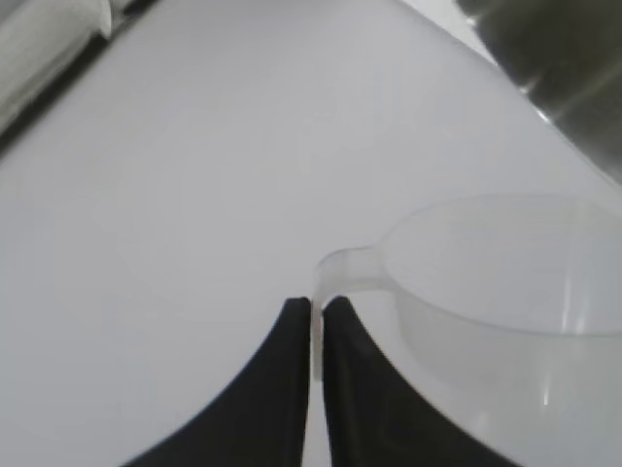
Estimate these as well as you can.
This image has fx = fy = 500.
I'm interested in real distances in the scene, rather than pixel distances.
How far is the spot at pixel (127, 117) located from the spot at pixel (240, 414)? Roughly 650 mm.
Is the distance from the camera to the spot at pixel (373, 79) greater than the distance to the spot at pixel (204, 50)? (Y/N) N.
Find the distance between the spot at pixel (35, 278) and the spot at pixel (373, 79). Roughly 443 mm.
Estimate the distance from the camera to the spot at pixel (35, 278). Roughly 551 mm.
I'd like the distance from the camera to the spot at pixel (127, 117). Roughly 656 mm.
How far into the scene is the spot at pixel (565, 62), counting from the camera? Roughly 219 mm.
